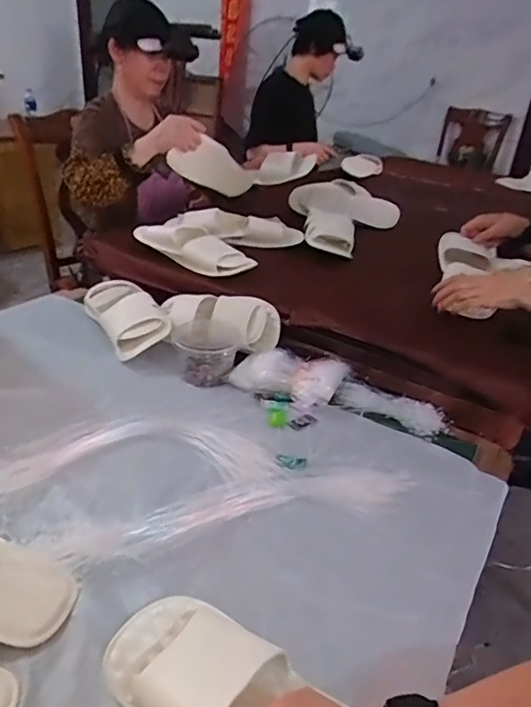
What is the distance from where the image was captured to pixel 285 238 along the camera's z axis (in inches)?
50.55

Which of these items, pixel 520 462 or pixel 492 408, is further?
pixel 520 462

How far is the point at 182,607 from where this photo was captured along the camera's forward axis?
0.526 m

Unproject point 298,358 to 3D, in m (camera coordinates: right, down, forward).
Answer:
(0.057, 0.009, 0.922)

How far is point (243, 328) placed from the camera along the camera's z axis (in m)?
0.961

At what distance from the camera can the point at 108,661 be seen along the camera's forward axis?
0.481m

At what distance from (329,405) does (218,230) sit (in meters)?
0.572

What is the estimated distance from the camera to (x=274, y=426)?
2.692 ft

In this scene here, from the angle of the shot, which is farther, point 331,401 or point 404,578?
point 331,401

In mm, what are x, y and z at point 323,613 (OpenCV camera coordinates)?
(61, 276, 559)

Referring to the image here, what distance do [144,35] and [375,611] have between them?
4.496 feet

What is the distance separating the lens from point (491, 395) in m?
0.807

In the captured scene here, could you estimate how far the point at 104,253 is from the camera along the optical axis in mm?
1143

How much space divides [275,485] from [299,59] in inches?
70.16

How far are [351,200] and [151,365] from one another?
84.9 cm

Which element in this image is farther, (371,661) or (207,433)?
(207,433)

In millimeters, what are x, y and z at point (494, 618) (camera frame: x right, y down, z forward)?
(563, 651, 1295)

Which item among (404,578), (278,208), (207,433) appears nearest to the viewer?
(404,578)

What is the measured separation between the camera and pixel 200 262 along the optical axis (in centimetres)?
106.4

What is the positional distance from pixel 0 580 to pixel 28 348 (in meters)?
0.514

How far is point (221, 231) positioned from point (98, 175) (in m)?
0.317

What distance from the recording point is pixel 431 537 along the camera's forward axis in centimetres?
64.5

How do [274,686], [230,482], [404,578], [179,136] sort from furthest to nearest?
[179,136], [230,482], [404,578], [274,686]
